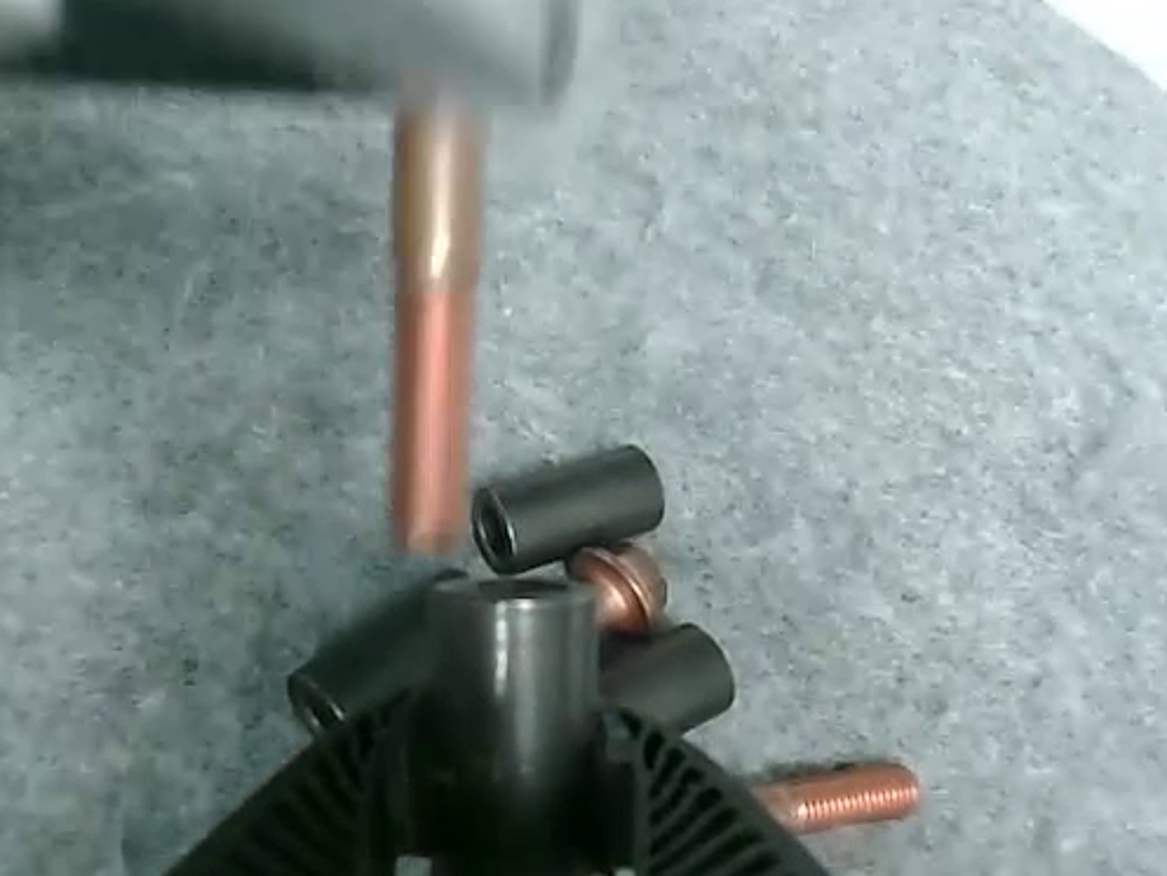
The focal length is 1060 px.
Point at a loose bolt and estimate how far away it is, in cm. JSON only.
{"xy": [827, 794], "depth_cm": 18.1}
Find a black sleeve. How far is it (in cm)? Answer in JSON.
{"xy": [506, 658], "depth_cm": 11.2}
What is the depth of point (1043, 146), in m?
0.333
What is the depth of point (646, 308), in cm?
24.4
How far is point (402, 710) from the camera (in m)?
0.119
